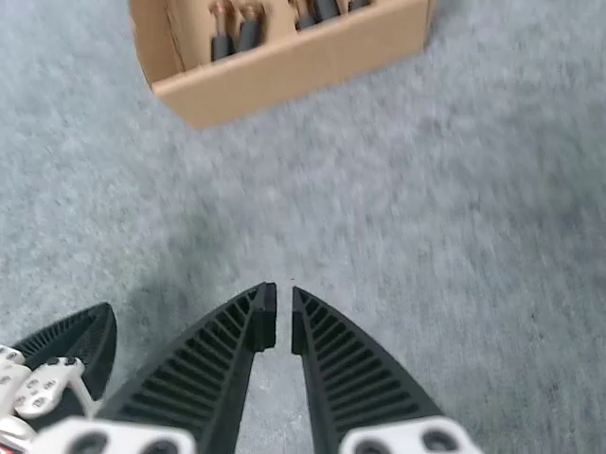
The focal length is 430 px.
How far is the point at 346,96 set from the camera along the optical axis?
326 mm

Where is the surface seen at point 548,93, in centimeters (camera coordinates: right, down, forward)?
(16.4, -9.3, 29.7)

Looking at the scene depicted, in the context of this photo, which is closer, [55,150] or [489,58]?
[489,58]

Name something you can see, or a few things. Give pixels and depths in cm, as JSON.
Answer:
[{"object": "box", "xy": [284, 71], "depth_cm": 29.3}]

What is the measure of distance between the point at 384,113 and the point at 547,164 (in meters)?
0.116

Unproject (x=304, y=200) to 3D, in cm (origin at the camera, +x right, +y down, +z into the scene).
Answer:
(-0.6, -2.0, 31.9)

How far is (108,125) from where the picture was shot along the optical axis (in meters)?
0.362

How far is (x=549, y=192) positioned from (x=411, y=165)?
0.092 metres

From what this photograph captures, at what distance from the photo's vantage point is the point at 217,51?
1.091 feet

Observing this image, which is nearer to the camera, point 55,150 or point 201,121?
point 201,121

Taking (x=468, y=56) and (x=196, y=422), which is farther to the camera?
(x=468, y=56)

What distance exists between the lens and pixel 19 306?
35.0 centimetres

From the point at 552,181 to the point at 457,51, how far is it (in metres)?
0.115

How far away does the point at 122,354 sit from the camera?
32.6 centimetres

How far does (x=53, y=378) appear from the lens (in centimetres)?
22.8

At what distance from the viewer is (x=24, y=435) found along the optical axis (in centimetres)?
19.7

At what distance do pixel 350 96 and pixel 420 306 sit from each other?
16.4 cm

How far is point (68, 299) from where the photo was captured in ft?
1.123
